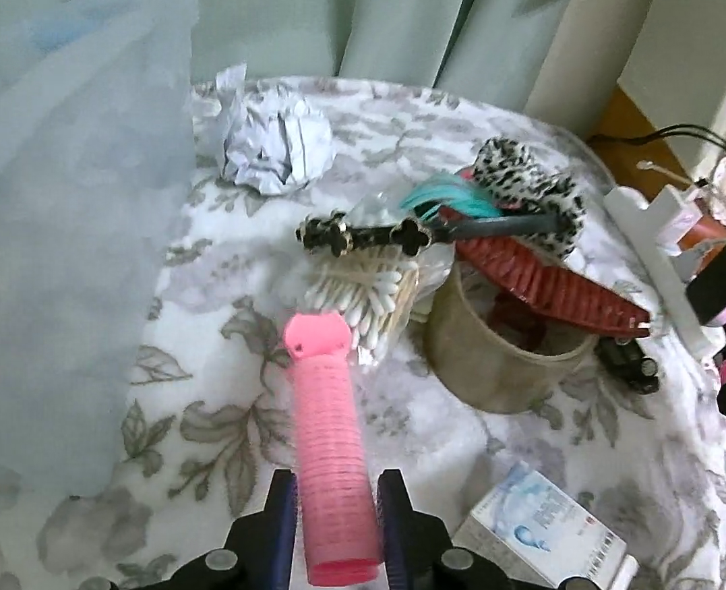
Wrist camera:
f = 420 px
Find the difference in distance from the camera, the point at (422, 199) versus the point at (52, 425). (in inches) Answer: 4.7
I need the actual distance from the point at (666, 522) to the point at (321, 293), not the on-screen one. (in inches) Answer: 9.5
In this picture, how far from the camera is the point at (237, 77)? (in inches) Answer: 9.7
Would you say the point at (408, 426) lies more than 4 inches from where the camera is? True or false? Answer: true
